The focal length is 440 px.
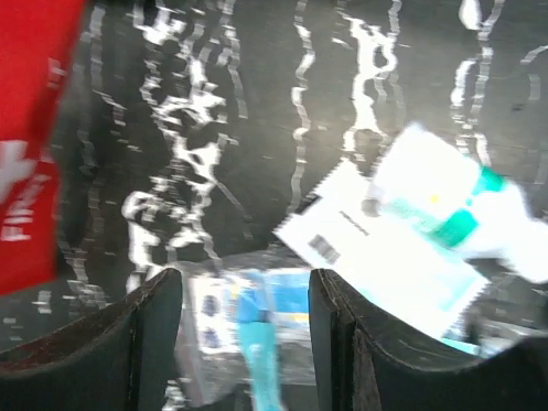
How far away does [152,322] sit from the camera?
0.10 metres

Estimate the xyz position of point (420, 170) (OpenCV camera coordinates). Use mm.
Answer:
(70, -17, 209)

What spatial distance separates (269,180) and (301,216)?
3.3 centimetres

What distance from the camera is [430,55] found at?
0.810ft

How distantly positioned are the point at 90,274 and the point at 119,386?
0.22m

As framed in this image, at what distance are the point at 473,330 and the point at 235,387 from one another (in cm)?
14.8

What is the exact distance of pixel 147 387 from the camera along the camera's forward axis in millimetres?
100

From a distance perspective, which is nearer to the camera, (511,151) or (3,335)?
(511,151)

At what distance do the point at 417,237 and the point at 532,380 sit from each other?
0.680ft

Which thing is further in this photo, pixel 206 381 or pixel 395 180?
pixel 206 381

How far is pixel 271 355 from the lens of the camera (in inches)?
10.01

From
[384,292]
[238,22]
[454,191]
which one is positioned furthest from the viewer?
[238,22]

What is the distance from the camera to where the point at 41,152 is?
0.716ft

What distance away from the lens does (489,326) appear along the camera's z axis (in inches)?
9.54

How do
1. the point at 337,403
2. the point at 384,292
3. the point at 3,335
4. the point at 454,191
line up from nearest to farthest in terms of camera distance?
the point at 337,403 → the point at 454,191 → the point at 384,292 → the point at 3,335

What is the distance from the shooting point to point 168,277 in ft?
0.43

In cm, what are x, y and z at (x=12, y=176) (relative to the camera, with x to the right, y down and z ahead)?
(-12.5, -1.4, 20.5)

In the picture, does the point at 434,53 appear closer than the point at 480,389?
No

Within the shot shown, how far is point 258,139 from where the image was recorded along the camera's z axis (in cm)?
26.3

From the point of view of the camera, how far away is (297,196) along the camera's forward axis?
0.856 ft

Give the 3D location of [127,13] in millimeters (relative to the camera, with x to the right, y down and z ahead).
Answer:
(-91, -119, 273)

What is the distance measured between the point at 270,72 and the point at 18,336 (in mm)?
248

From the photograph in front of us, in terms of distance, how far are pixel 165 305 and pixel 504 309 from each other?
0.21 metres
